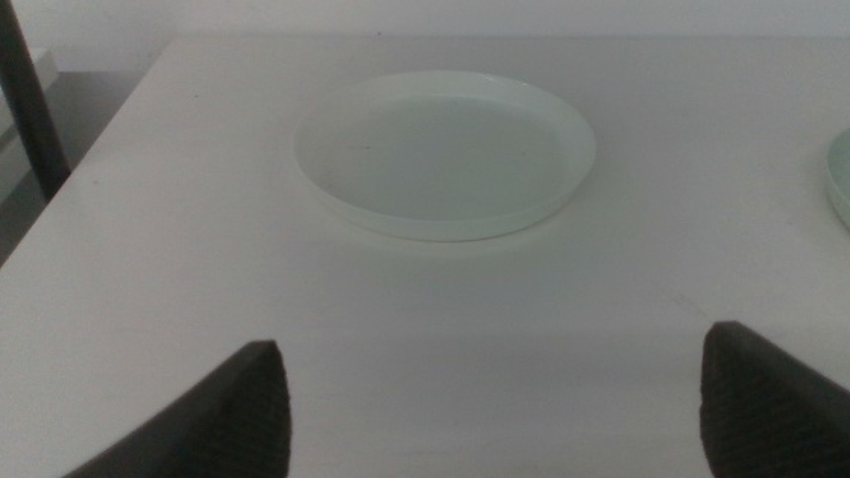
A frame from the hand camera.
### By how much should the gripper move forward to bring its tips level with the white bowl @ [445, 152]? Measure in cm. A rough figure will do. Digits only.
32

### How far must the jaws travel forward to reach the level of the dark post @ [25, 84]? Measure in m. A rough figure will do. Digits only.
0.27

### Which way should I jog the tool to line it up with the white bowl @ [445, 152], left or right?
left

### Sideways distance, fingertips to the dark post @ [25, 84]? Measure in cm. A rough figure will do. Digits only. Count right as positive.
-25

